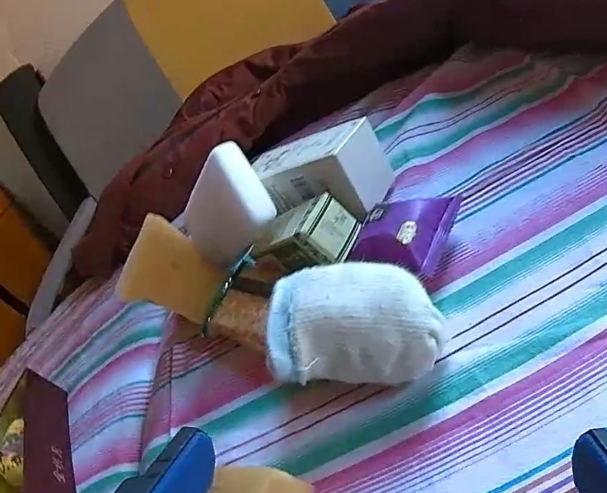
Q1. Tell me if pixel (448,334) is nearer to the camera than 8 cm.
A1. no

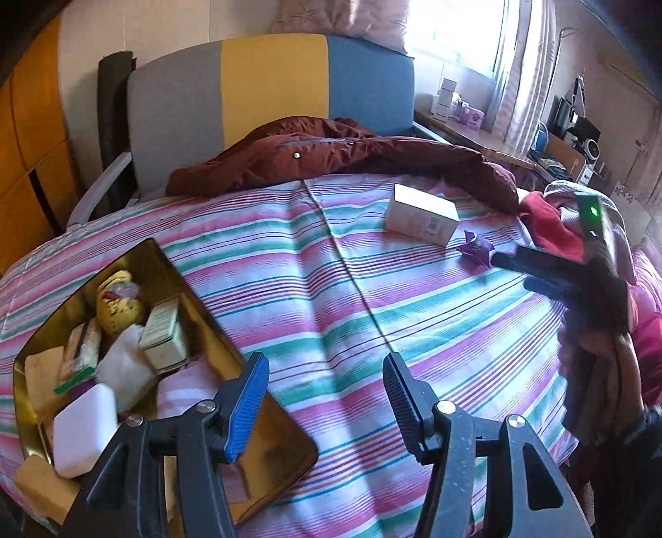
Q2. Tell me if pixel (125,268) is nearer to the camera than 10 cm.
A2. no

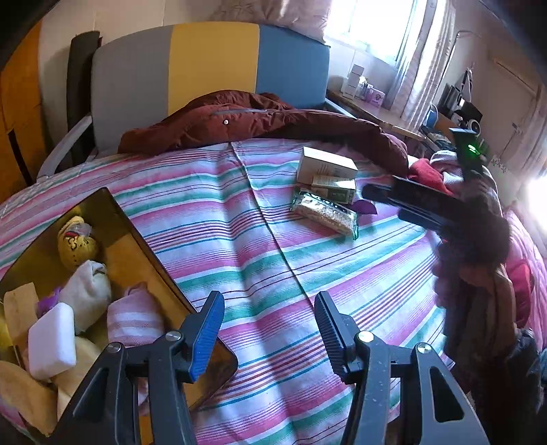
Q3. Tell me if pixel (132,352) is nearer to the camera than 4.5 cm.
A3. no

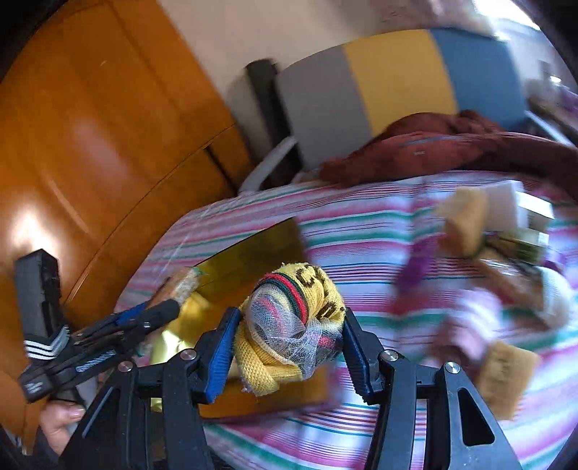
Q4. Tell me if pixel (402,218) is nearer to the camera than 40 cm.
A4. yes

